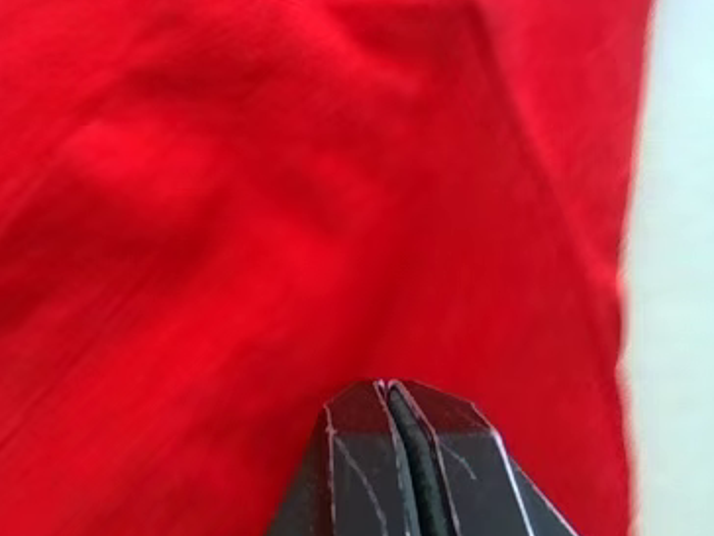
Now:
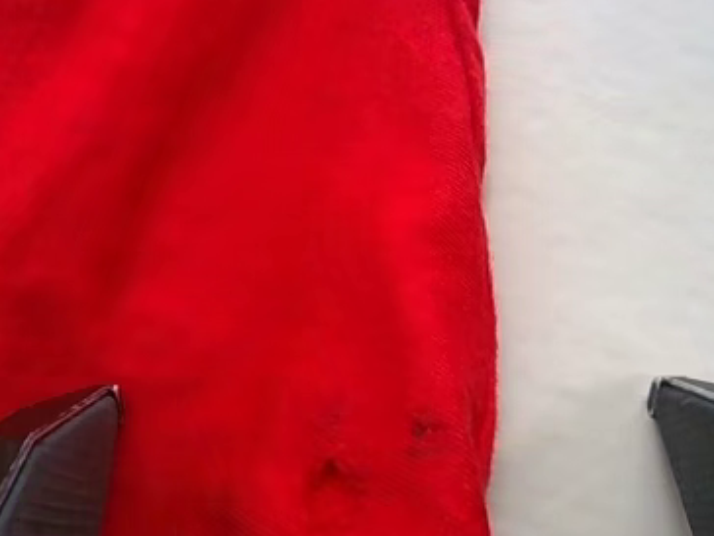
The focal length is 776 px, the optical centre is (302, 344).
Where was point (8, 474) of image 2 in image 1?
on the gripper
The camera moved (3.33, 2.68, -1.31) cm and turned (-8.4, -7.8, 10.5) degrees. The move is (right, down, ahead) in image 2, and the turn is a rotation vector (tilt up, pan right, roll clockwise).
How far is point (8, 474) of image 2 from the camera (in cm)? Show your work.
Match in image 1: it moves with the camera, so can't triangulate
Depth ~ 6.9 cm
